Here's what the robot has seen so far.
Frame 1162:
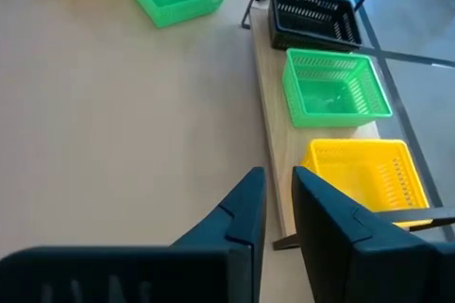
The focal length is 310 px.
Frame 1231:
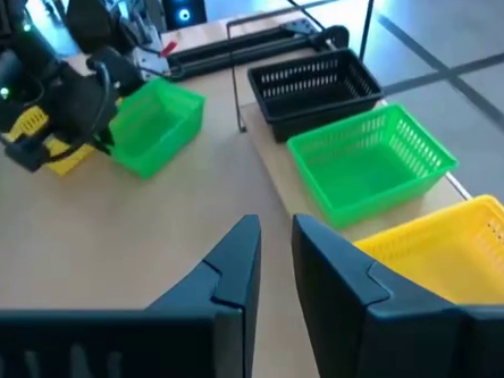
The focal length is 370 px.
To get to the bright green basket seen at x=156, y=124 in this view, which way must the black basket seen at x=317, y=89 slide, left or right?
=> left
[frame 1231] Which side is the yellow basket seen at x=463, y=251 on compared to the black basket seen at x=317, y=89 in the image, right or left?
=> right
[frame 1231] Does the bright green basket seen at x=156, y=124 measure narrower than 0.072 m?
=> nope
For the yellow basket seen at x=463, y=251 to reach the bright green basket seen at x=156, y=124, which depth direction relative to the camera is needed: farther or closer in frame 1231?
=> farther
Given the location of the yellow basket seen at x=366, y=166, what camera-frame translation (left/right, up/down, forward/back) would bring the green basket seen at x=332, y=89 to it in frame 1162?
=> right by 0.034 m / down by 0.123 m / back by 0.065 m
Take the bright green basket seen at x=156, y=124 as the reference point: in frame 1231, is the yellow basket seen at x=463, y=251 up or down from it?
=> down
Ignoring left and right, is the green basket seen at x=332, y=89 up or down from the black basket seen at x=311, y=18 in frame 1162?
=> down
